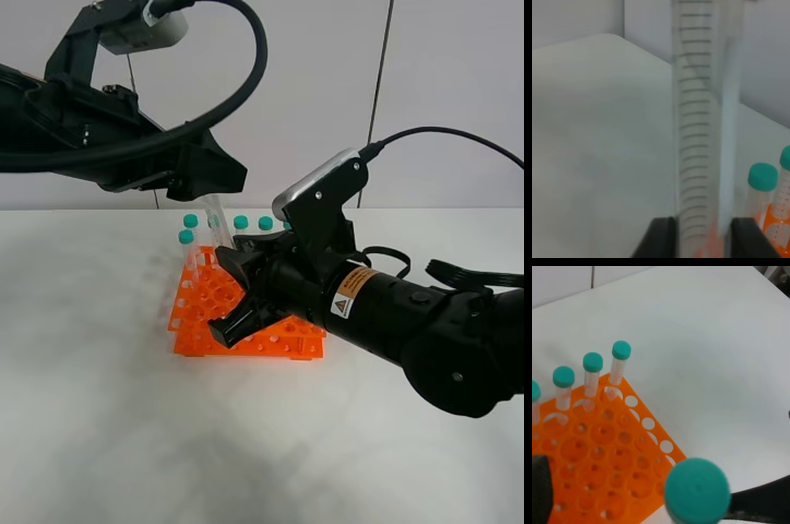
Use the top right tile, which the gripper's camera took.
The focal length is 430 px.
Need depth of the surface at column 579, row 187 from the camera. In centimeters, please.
47.0
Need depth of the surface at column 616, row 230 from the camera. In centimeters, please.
41.9
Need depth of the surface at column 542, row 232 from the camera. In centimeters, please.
41.4
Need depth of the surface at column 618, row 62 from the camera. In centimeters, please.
72.6
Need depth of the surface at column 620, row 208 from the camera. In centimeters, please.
44.5
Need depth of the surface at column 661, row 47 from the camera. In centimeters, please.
76.9
